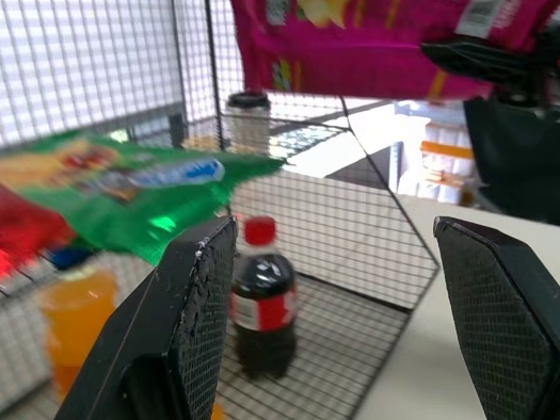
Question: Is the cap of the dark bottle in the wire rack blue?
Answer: No, the cap is red.

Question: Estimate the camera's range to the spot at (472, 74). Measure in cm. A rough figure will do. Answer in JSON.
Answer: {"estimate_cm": 28}

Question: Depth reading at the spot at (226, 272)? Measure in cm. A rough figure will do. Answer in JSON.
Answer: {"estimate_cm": 9}

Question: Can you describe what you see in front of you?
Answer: Between my black gripper fingers I see a dark bottle with a red cap and a red and white label, standing in a wire mesh basket or rack. A shiny green package and an orange object are blurred on the left, and a bright pink package is at the top. A pale surface is on the right.

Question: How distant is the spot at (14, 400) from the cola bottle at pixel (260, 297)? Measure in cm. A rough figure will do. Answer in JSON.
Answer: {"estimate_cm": 24}

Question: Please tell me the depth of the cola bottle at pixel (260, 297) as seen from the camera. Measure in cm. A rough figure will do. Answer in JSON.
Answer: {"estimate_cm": 35}

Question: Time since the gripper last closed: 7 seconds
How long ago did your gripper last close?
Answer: My gripper last closed 7 seconds ago.

